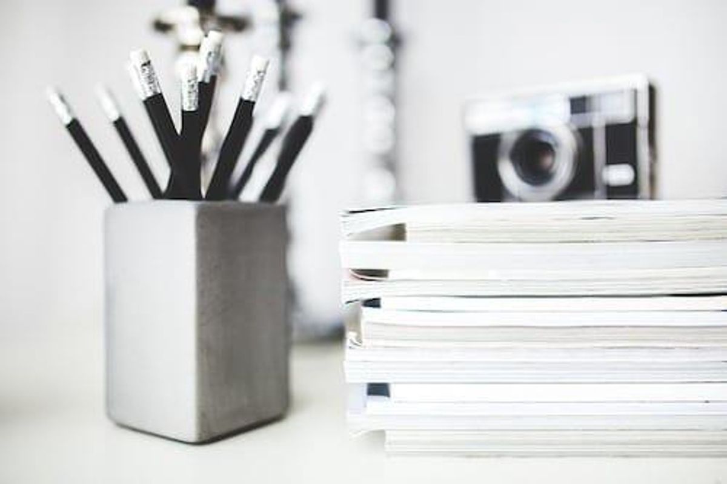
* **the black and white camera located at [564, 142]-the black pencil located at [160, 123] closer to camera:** The black pencil.
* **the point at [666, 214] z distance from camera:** 44.8cm.
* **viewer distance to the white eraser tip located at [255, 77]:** 48.3cm.
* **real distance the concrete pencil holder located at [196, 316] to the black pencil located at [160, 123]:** 8.2cm.
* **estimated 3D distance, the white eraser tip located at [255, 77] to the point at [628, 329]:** 18.5cm.
